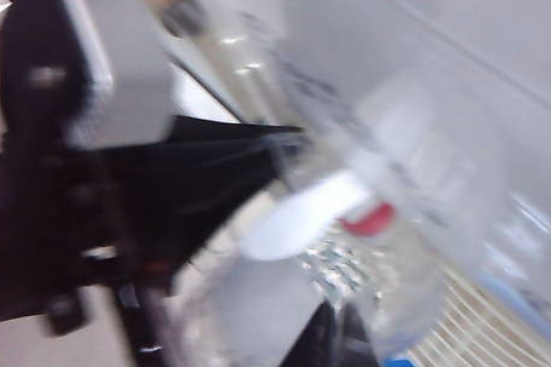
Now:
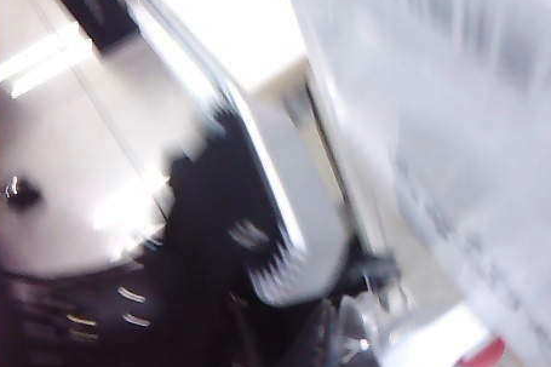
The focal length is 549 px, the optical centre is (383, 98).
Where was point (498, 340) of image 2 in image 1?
[385, 206]
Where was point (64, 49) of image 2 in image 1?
out of view
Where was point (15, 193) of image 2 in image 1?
out of view
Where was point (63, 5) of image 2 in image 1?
out of view
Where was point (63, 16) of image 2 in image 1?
out of view
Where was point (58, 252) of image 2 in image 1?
out of view
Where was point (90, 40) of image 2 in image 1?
out of view
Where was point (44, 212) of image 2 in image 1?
out of view
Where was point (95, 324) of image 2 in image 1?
out of view
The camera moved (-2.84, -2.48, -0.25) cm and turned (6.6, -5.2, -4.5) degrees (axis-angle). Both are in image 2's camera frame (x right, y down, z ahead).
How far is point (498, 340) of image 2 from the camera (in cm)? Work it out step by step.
In image 1: (385, 206)
Lens distortion: small
With the camera's turn undone = (385, 206) rotated by (-6.6, 5.2, 4.5) degrees = (424, 276)
Shift in x = 424 - 498 = -74 px
Pixels from centre = 424 - 383 = 41 px
Depth = (focal length * move right - pixels from centre * move ahead) / shift = (549 * (-2.84) - 41 * (-0.25)) / (-74) = (-1559.16 - (-10.25)) / (-74) = -1548.91 / (-74) = 20.9 cm
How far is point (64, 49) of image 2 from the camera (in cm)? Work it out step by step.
In image 1: out of view, so can't triangulate
Estimated depth ≈ 154.0 cm
